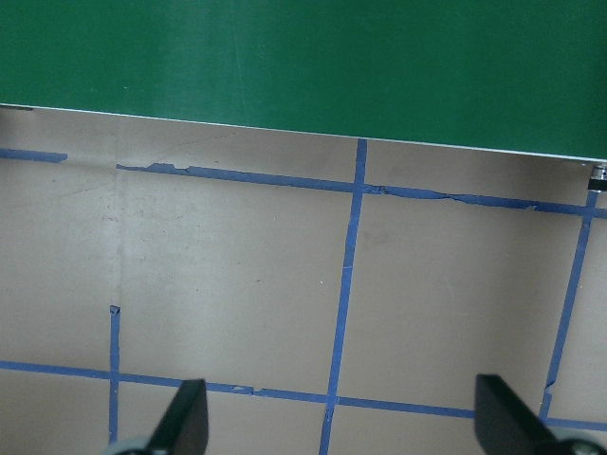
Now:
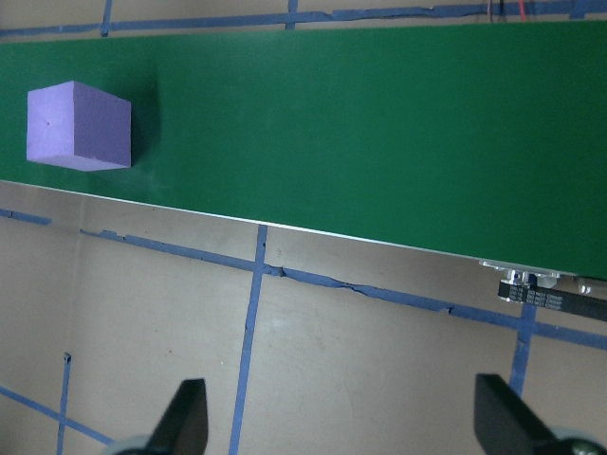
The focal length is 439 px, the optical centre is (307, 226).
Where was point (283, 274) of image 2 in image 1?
[385, 192]
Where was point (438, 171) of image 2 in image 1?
[580, 92]
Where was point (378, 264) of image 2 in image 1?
[477, 175]
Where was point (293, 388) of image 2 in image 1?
[397, 291]
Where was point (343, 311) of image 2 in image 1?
[444, 218]
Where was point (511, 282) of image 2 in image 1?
[602, 178]
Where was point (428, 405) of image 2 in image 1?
[515, 283]
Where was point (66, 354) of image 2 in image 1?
[113, 307]
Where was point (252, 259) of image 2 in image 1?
[351, 181]
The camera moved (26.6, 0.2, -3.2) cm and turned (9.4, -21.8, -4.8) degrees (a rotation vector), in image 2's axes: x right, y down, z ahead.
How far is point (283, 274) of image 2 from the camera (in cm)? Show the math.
Same point in image 1: (385, 192)
Lens distortion: small
Without the rotation = (385, 192) rotated by (-9.4, 21.8, 4.8) degrees = (580, 281)
Shift in x = 580 − 283 = 297 px
Pixels from centre = 580 − 307 = 273 px
Depth = (focal length × move right − pixels from centre × move ahead) ÷ shift = (439 × 26.6 − 273 × (-3.2)) ÷ 297 = (11677.4 − (-873.6)) ÷ 297 = 12551 ÷ 297 = 42.3 cm
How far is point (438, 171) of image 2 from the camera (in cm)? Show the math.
Same point in image 1: (580, 92)
Lens distortion: small
Without the rotation = (580, 92) rotated by (-9.4, 21.8, 4.8) degrees = (895, 169)
Shift in x = 895 − 438 = 457 px
Pixels from centre = 895 − 307 = 588 px
Depth = (focal length × move right − pixels from centre × move ahead) ÷ shift = (439 × 26.6 − 588 × (-3.2)) ÷ 457 = (11677.4 − (-1881.6)) ÷ 457 = 13559 ÷ 457 = 29.7 cm
